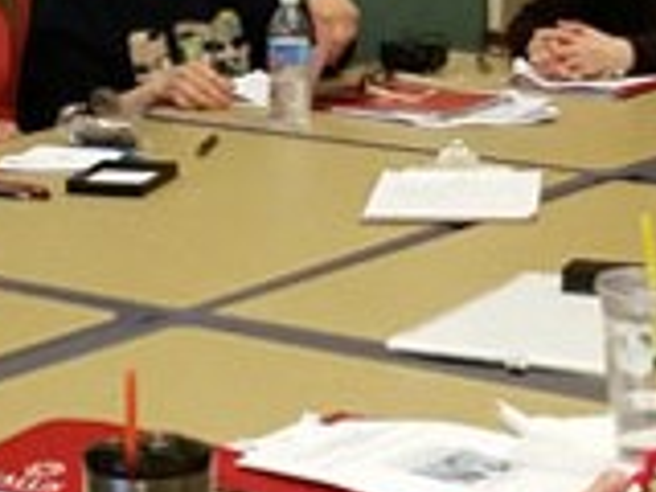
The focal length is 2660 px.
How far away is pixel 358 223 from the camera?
3075 millimetres

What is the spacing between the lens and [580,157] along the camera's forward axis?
11.6ft

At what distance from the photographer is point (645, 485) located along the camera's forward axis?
1906 mm

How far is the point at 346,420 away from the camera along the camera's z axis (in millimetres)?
2179

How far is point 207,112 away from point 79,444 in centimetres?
186

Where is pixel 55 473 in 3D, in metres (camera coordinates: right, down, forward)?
(-0.21, 0.17, 2.03)

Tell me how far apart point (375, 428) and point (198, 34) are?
6.90ft

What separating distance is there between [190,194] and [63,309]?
0.65m

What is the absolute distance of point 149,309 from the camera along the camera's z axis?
2.63 m

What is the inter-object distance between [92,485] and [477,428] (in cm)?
74

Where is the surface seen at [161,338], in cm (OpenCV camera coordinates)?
(-16, 9, 251)

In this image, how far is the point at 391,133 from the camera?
3.73 metres

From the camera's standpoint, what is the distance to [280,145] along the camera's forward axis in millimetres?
3634

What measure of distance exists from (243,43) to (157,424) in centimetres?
219

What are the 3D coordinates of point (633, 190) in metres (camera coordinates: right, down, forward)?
(0.37, -0.07, 3.29)

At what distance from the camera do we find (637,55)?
439 cm

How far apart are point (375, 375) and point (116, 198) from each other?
955 mm

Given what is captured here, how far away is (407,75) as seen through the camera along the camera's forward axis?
429 centimetres
